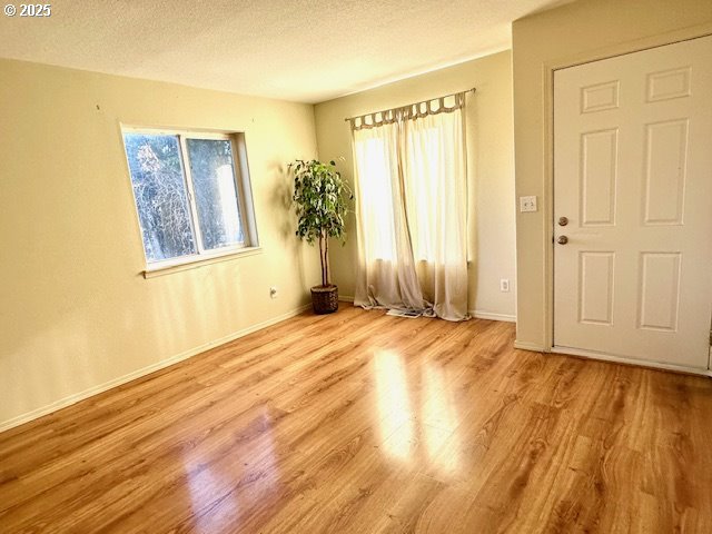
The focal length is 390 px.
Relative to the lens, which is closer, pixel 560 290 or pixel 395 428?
pixel 395 428

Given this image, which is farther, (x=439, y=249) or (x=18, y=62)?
(x=439, y=249)

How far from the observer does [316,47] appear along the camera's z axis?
281 centimetres

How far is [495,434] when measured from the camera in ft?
6.72

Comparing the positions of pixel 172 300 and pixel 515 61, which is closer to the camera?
pixel 515 61

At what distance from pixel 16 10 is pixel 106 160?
1154 mm

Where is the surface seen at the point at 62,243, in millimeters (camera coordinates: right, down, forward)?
(-2081, -170, 2760)

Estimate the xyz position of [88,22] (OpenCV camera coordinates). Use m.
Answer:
(-1.46, -1.33, 2.12)

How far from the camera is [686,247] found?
2393 mm

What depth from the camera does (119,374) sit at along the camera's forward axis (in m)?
3.09

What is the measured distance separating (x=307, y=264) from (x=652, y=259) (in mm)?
3343

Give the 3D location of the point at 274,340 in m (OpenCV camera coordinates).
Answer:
(-0.79, 0.72, 3.77)

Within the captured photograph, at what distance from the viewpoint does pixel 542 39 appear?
2.62 metres

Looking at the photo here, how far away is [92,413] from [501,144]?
3.86 meters

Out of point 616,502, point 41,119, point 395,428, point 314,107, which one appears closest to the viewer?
point 616,502

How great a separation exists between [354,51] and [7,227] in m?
2.68

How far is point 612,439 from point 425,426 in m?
0.92

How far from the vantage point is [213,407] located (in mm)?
2615

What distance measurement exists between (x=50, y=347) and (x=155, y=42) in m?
2.19

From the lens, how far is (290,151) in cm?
441

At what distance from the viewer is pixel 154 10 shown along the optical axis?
2072 millimetres

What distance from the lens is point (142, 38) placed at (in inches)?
94.3

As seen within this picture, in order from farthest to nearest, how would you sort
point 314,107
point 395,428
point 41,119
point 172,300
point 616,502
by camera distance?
1. point 314,107
2. point 172,300
3. point 41,119
4. point 395,428
5. point 616,502
